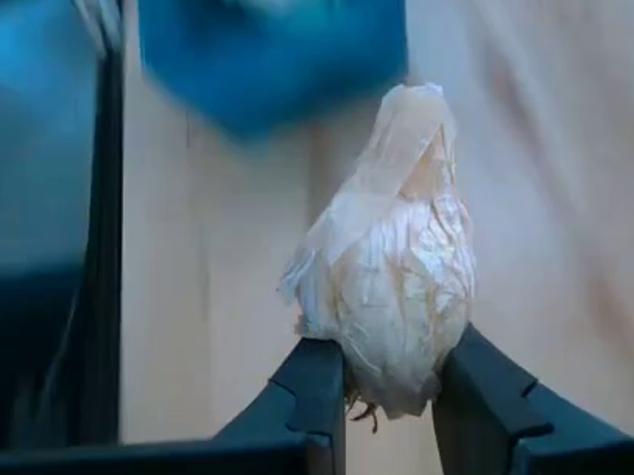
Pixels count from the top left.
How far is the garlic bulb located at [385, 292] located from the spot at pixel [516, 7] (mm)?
approx 232 mm
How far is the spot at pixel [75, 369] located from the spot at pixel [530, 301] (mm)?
approx 220 mm
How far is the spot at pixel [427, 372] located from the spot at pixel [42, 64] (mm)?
approx 408 mm
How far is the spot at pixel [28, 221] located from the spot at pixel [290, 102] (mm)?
approx 180 mm
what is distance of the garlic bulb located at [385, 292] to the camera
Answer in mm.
I'd say 86 mm.
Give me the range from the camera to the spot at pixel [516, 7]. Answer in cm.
25.7 cm, roughly.
